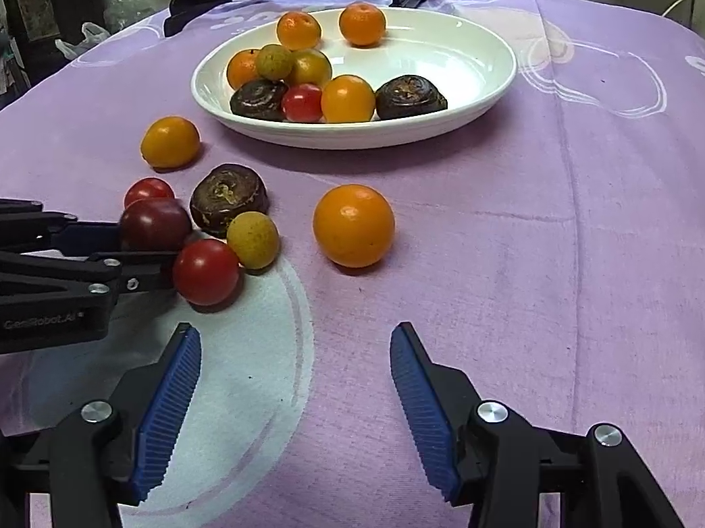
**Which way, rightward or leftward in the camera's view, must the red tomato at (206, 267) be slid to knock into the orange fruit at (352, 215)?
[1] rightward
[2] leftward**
1

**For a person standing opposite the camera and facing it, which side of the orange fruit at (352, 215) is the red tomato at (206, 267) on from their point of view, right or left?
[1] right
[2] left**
1

